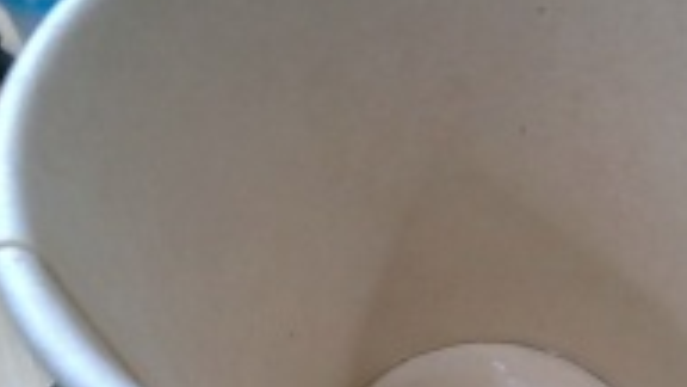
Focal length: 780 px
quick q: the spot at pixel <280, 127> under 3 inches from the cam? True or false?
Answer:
False
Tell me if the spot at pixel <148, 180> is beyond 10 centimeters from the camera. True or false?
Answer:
False
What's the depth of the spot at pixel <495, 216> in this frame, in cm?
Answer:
13.0 centimeters
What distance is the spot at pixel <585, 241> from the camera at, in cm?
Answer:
12.5 centimeters
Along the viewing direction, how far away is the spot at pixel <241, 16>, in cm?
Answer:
9.2 centimeters
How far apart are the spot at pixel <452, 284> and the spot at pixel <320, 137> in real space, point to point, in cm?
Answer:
4.9 centimeters
